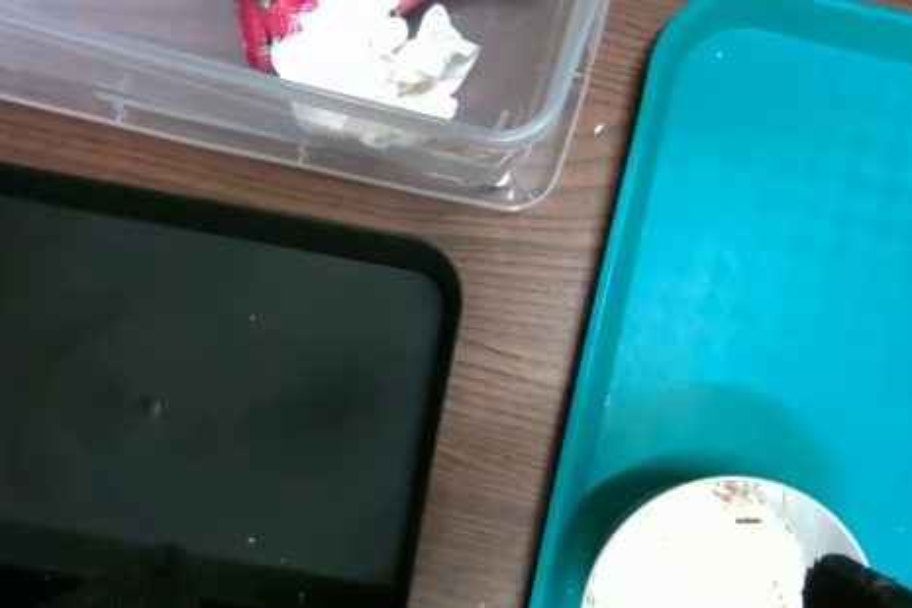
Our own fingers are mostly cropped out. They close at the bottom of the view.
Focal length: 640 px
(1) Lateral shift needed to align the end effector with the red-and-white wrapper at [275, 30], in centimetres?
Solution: 9.5 cm left
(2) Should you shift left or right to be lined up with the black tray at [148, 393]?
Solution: left
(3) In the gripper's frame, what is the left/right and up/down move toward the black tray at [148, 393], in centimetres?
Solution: 16.5 cm left, then 7.4 cm down
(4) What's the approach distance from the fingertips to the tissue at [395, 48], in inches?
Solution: ~8.6 in
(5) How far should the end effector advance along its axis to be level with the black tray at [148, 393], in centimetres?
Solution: ~18.6 cm
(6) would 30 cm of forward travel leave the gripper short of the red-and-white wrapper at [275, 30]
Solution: no
